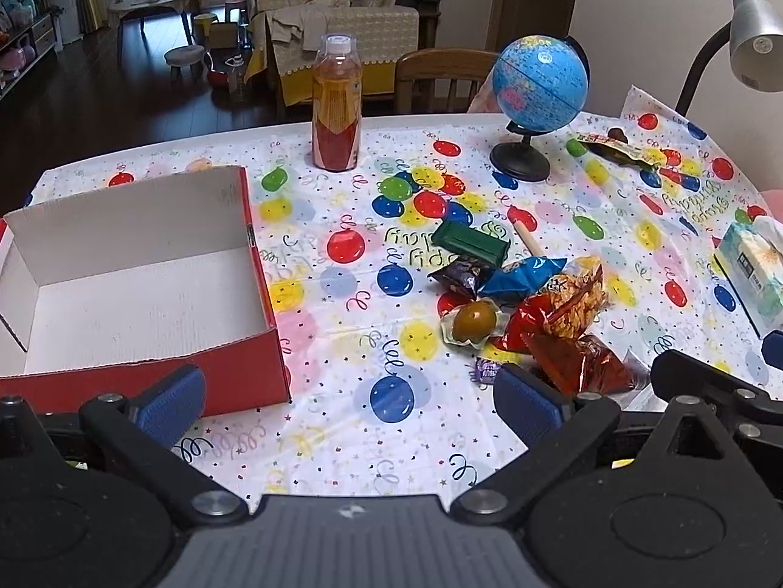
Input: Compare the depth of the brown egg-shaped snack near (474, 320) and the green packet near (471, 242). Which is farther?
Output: green packet
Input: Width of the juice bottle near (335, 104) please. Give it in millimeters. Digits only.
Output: 64
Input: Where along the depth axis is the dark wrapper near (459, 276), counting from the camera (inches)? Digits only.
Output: 17.7
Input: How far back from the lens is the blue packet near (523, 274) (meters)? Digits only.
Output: 0.434
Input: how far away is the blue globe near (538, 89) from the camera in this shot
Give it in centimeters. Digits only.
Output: 52.3
